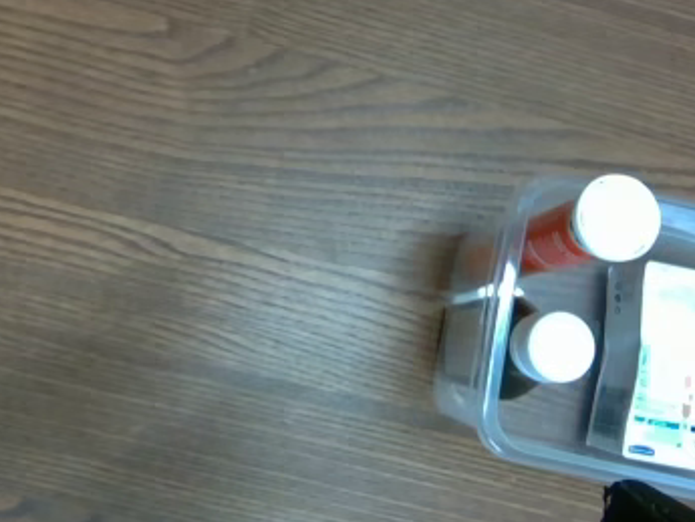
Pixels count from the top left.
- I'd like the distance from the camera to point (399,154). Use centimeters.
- Approximately 40 cm.
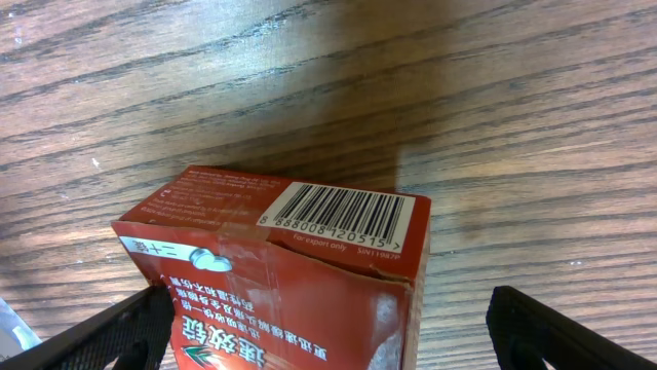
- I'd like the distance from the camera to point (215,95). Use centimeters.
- Approximately 9 cm.
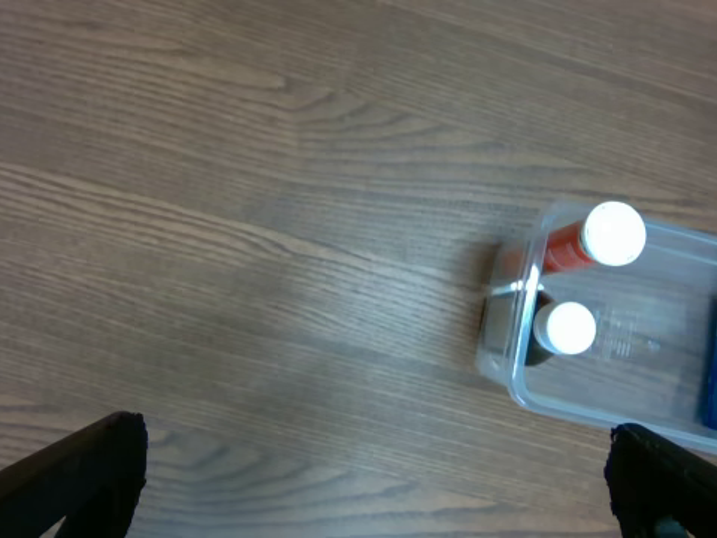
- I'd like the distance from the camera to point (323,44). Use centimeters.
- Approximately 39 cm.
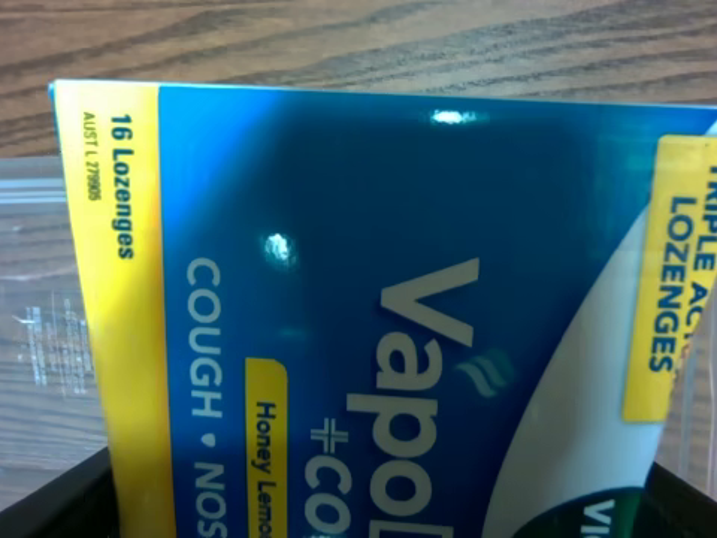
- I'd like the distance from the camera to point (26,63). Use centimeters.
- Approximately 20 cm.
